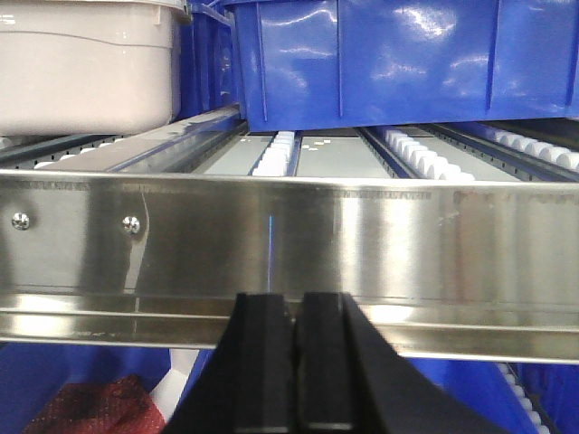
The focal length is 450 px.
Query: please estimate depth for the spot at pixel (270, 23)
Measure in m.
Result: 0.539 metres
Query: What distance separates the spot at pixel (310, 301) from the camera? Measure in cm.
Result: 10.8 centimetres
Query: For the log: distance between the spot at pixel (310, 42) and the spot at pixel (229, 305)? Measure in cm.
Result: 40.3 centimetres
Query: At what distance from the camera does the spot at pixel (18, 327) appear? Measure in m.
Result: 0.246 metres
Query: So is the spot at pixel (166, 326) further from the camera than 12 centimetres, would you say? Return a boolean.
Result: true
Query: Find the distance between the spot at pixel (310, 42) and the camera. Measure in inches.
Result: 21.5 inches
